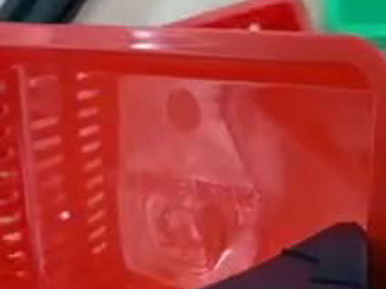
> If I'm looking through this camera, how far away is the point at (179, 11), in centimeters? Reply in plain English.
The camera sees the point at (179, 11) at a depth of 30 cm.
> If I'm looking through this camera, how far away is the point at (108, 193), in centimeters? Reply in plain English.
The camera sees the point at (108, 193) at a depth of 18 cm.
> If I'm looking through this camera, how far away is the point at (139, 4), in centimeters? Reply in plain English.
The camera sees the point at (139, 4) at a depth of 30 cm.
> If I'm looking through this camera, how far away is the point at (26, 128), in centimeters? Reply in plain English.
The camera sees the point at (26, 128) at a depth of 17 cm.
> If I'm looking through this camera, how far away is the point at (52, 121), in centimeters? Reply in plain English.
The camera sees the point at (52, 121) at a depth of 17 cm.
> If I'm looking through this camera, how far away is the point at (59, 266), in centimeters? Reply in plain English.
The camera sees the point at (59, 266) at a depth of 18 cm.
